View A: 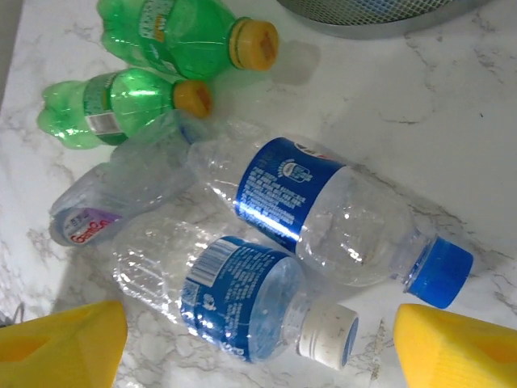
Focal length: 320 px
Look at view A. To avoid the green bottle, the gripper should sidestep right.
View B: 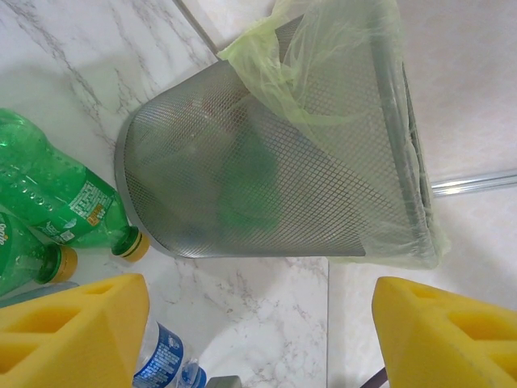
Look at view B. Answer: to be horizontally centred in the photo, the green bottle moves right.
